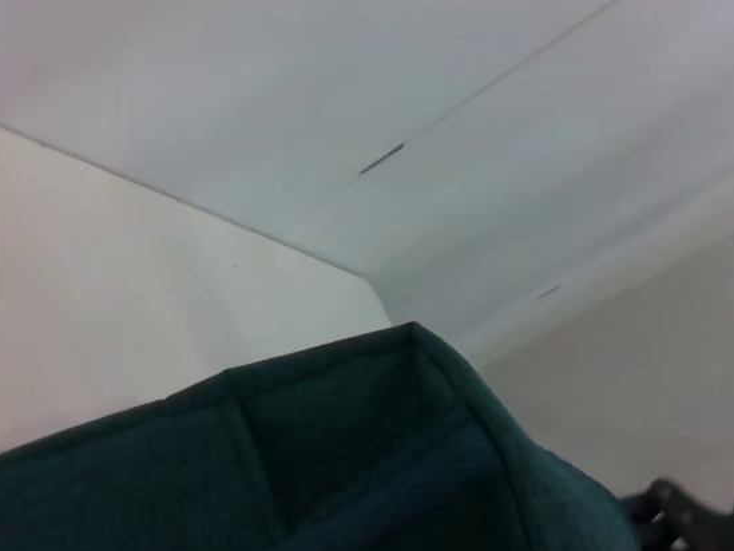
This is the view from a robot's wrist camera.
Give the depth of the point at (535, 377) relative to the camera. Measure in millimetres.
1682mm
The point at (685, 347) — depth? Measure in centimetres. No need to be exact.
161cm
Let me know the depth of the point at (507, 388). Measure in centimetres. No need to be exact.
170cm
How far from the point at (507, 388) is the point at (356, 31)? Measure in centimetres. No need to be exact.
128cm
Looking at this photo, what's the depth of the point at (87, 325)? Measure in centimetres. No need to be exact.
43cm
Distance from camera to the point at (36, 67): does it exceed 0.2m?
yes
